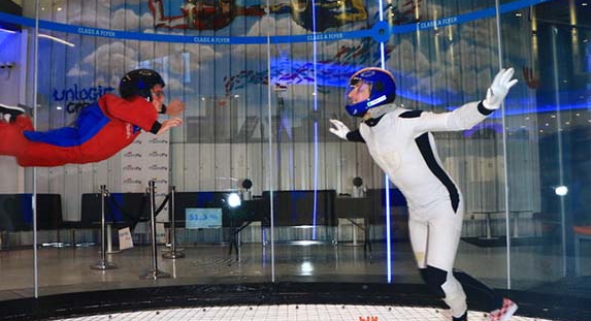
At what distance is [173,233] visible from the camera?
689 cm

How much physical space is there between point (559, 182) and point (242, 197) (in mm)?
3825

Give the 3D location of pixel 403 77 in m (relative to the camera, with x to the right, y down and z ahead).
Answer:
(1.16, -0.88, 5.57)

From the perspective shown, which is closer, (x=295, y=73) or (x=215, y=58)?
(x=295, y=73)

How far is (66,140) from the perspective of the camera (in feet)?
10.9

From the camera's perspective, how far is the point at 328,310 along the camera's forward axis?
14.1 feet

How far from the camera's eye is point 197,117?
7.93 meters

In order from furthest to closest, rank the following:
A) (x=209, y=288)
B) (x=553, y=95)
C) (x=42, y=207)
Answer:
(x=42, y=207) → (x=553, y=95) → (x=209, y=288)

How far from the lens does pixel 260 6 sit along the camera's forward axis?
816cm

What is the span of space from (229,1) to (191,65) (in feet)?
4.34

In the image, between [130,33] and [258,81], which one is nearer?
[130,33]

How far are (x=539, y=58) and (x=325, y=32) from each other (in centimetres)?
239

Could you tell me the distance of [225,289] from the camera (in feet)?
15.9

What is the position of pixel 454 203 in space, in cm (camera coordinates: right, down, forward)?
(88, 24, 289)

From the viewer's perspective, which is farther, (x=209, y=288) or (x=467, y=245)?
(x=467, y=245)

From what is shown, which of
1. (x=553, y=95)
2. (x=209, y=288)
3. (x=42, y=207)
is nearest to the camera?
(x=209, y=288)

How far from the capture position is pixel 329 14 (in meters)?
6.49

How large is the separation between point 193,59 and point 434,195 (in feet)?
19.1

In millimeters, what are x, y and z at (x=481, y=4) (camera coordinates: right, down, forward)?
(1944, -1632, 5484)

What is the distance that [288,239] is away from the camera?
288 inches

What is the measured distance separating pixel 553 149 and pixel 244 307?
3.82 m

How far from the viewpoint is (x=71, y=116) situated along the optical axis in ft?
18.7

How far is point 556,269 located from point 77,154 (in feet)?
15.8
